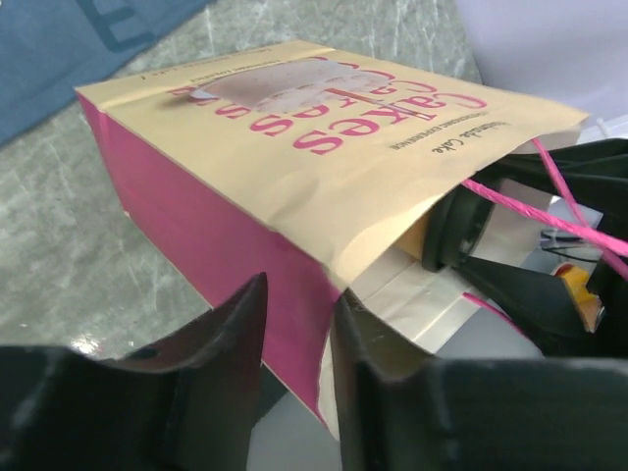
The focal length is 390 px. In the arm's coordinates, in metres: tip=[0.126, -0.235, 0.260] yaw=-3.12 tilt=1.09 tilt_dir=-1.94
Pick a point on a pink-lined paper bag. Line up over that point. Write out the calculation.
Pink-lined paper bag: at (285, 161)
Going straight down, the gripper lands at: (148, 273)
Error right in the image ≈ -0.001 m
Error up in the image ≈ 0.050 m
Image right, in the arm's axes = (cos(yaw), sin(yaw)) = (cos(-3.12), sin(-3.12)) = (-1.000, -0.022)
Image up, in the arm's axes = (-sin(yaw), cos(yaw)) = (0.022, -1.000)
Move = error right · image right + error up · image up = -0.001 · (-1.000, -0.022) + 0.050 · (0.022, -1.000) = (0.002, -0.050) m
Goal = tip + move = (0.126, -0.235) + (0.002, -0.050) = (0.128, -0.285) m
Distance to move = √(0.002² + (-0.050)²) = 0.050 m
Already lined up (within 0.02 m)? 0.050 ≥ 0.02, so no
